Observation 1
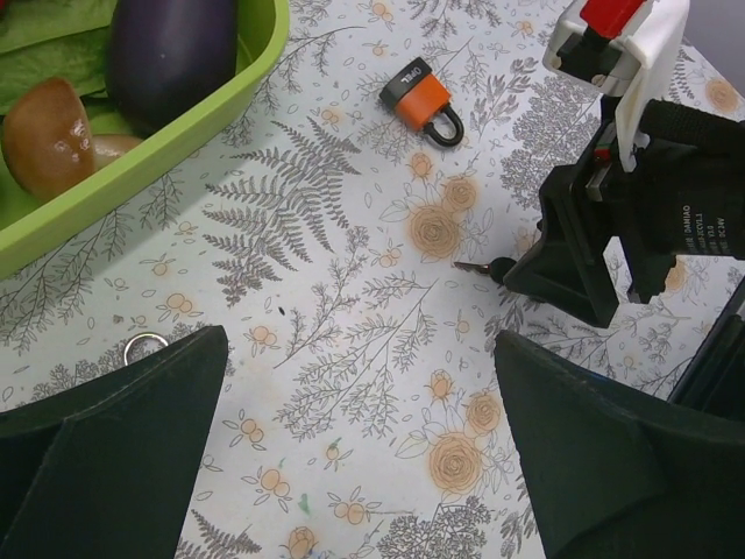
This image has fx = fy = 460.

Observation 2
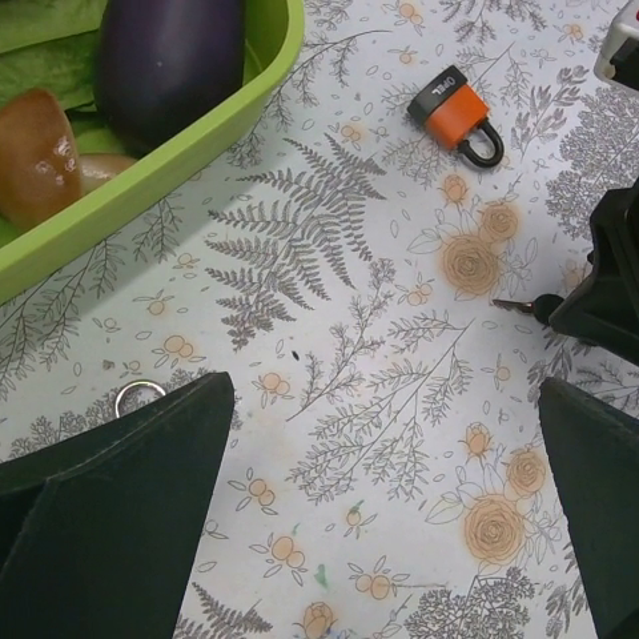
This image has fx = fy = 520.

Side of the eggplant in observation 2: left.
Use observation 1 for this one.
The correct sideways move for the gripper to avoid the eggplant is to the right.
